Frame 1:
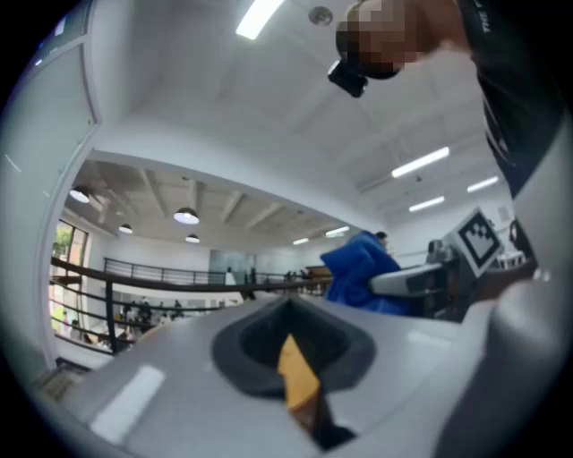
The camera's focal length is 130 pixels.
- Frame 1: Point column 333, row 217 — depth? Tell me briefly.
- About 2.6 m.
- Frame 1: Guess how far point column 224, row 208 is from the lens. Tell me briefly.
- That's 5.2 m.
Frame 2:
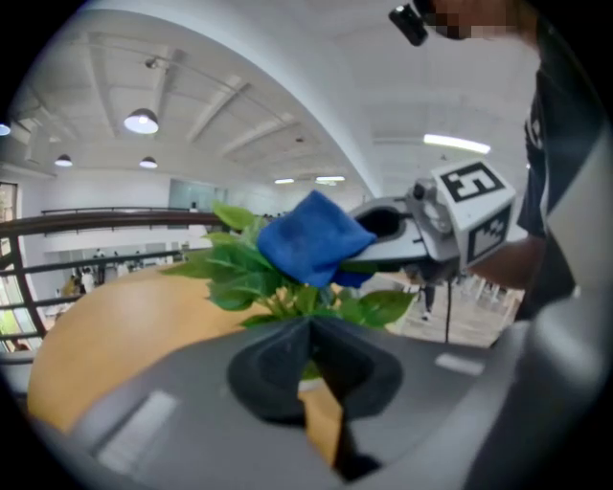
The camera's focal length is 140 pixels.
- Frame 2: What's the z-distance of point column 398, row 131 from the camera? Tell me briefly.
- Roughly 2.6 m from the viewpoint.
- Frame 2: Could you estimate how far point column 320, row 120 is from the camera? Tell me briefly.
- Approximately 1.3 m.
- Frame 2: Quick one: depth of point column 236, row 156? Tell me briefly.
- The depth is 4.8 m.
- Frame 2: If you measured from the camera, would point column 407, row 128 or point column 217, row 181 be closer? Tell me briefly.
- Point column 407, row 128 sits closer.
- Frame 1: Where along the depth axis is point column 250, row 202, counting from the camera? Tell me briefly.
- I'd estimate 4.8 m.
